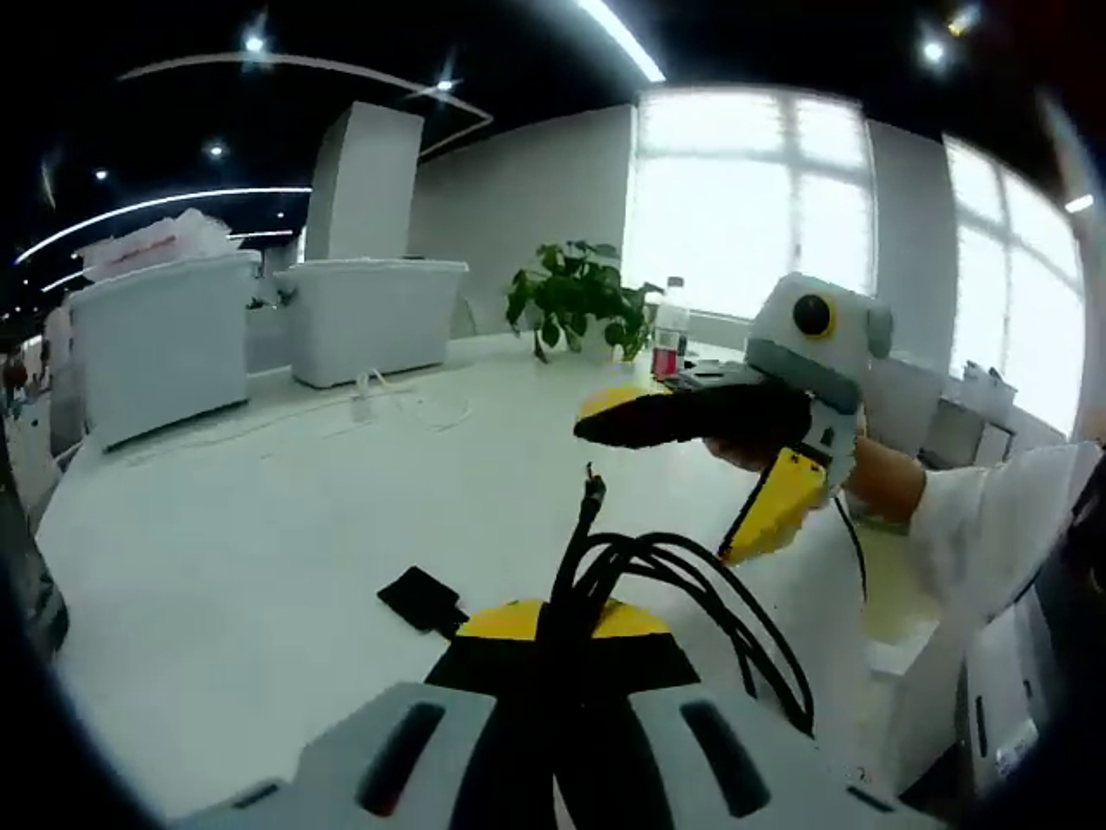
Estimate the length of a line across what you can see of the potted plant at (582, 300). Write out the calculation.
Real size: about 35.9 cm
Opposite edges: (508, 302), (645, 300)
Size in the image = sqrt((645 - 508)^2 + (302 - 300)^2) = 137 px
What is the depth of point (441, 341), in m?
0.799
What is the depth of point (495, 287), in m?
3.101
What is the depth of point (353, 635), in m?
0.152
